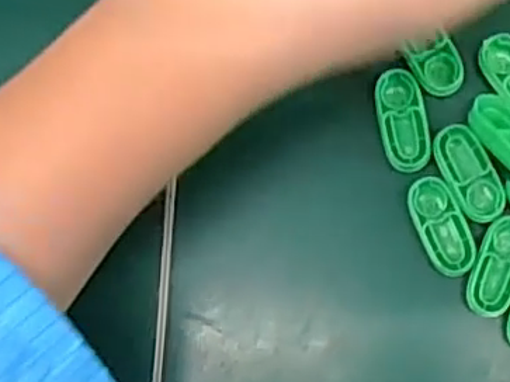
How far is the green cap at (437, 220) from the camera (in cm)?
26.3
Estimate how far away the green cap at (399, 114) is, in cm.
26.2
